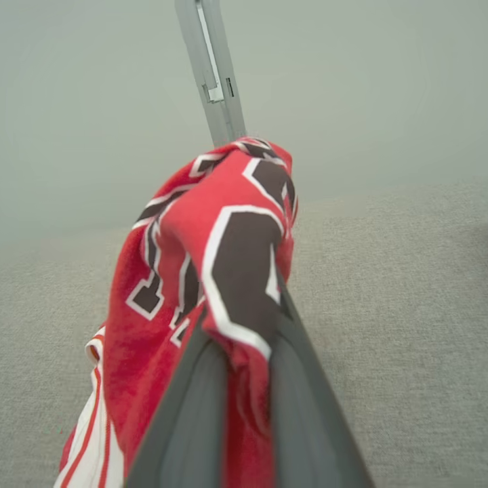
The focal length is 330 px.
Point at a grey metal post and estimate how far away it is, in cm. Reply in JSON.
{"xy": [200, 21], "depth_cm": 55.0}
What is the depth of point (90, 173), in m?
0.737
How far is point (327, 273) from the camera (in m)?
0.289
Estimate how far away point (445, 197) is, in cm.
35.9
